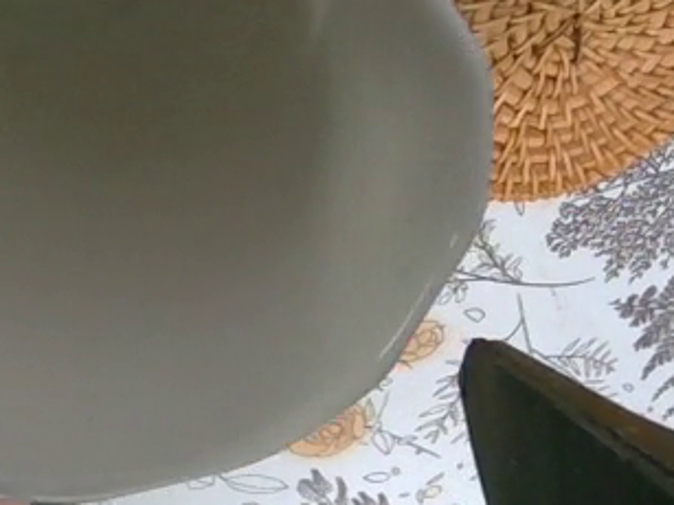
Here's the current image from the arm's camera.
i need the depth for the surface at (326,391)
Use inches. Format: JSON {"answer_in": 4}
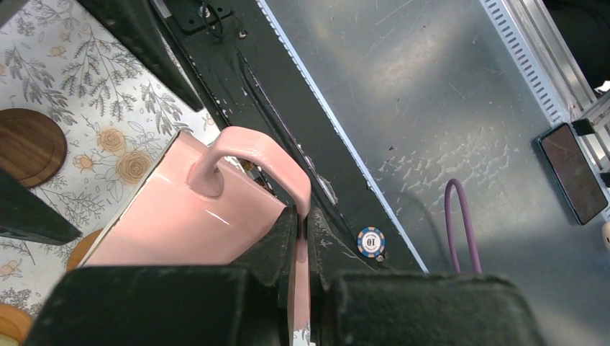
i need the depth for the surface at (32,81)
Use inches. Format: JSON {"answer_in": 14}
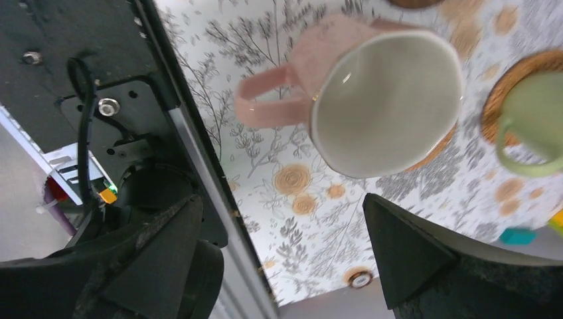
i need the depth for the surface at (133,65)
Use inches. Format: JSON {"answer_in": 8}
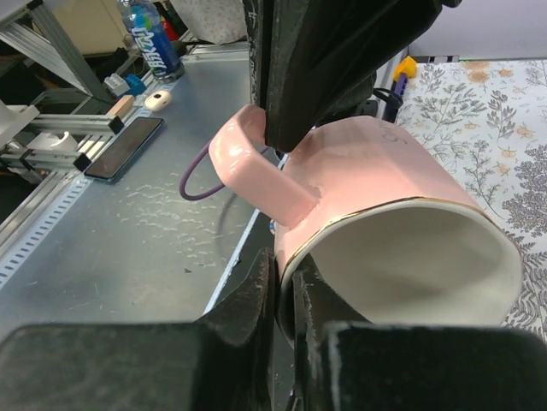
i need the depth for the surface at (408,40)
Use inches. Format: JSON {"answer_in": 5}
